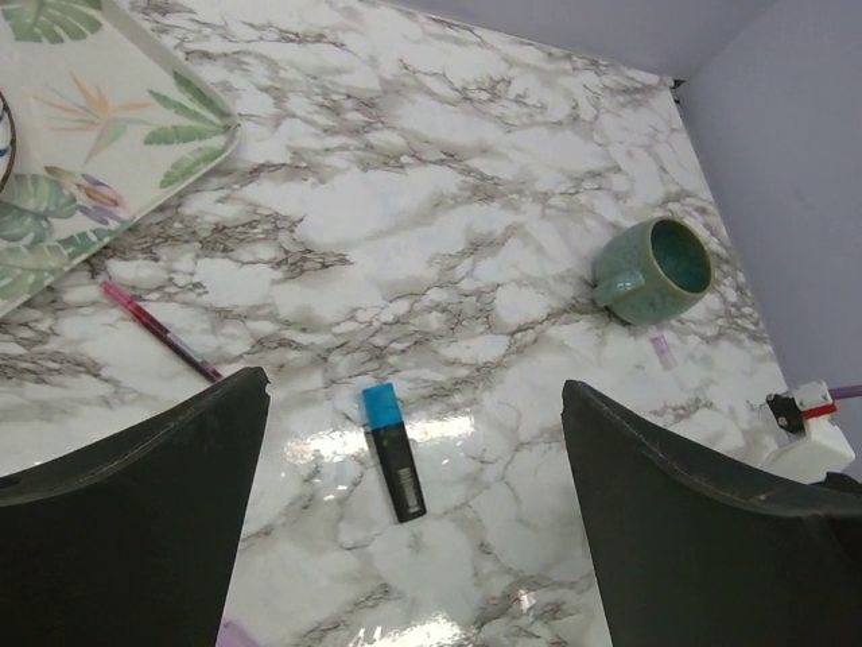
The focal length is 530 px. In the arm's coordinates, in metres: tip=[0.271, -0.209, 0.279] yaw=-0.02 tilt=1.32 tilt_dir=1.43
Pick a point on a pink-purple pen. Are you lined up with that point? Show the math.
Pink-purple pen: at (156, 329)
Spot straight below the gripper: (266, 496)
Error right in the picture ~ -0.090 m
Error up in the picture ~ 0.106 m
Picture right, in the arm's axes = (cos(yaw), sin(yaw)) = (cos(-0.02), sin(-0.02)) = (1.000, -0.020)
Picture up, in the arm's axes = (-sin(yaw), cos(yaw)) = (0.020, 1.000)
Move = error right * picture right + error up * picture up = -0.090 * (1.000, -0.020) + 0.106 * (0.020, 1.000) = (-0.088, 0.108) m
Target = tip + move = (0.271, -0.209) + (-0.088, 0.108) = (0.183, -0.101) m
Length of the move = sqrt((-0.088)**2 + 0.108**2) = 0.139 m
Lined up (within 0.02 m)? 0.139 >= 0.02, so no
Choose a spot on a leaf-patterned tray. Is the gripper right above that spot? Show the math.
Leaf-patterned tray: at (117, 124)
Spot straight below the gripper: (266, 496)
Error right in the picture ~ -0.149 m
Error up in the picture ~ 0.269 m
Picture right, in the arm's axes = (cos(yaw), sin(yaw)) = (cos(-0.02), sin(-0.02)) = (1.000, -0.020)
Picture up, in the arm's axes = (-sin(yaw), cos(yaw)) = (0.020, 1.000)
Move = error right * picture right + error up * picture up = -0.149 * (1.000, -0.020) + 0.269 * (0.020, 1.000) = (-0.144, 0.272) m
Target = tip + move = (0.271, -0.209) + (-0.144, 0.272) = (0.127, 0.063) m
Length of the move = sqrt((-0.144)**2 + 0.272**2) = 0.308 m
Lined up (within 0.02 m)? 0.308 >= 0.02, so no
